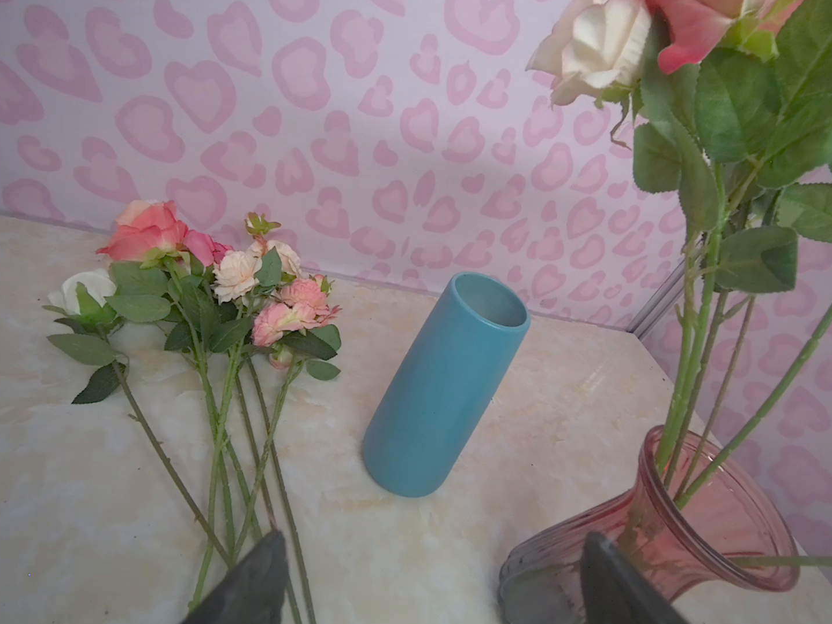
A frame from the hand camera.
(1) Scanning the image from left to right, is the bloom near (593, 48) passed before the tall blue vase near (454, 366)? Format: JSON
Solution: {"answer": "no"}
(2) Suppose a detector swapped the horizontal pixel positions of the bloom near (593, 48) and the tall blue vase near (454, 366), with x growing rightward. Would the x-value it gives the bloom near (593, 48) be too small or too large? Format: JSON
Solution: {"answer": "too small"}
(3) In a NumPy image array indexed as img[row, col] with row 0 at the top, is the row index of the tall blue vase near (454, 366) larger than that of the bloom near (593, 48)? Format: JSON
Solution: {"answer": "yes"}
